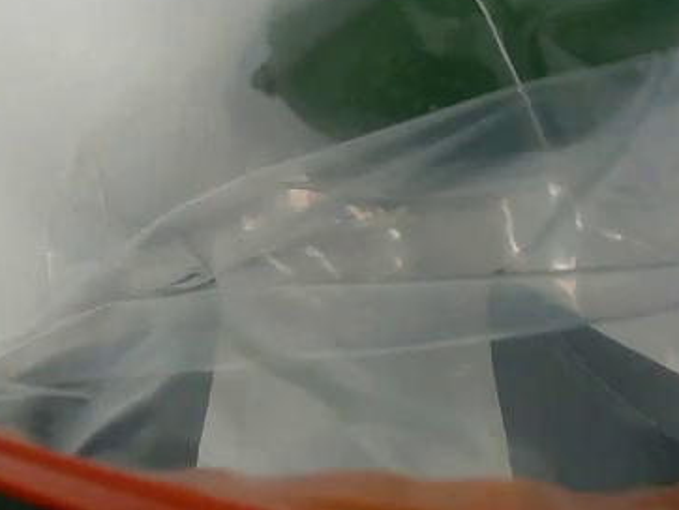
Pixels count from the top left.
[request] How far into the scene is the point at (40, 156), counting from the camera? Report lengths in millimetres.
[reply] Somewhere near 176 mm.
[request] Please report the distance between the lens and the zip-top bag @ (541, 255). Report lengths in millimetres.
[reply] Maybe 173 mm.
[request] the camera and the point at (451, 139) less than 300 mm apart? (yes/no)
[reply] yes
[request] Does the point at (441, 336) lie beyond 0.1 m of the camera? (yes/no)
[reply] yes
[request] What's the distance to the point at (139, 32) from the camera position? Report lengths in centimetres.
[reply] That's 17.4 cm.
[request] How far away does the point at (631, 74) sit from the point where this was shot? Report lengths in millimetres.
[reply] I'd estimate 170 mm.
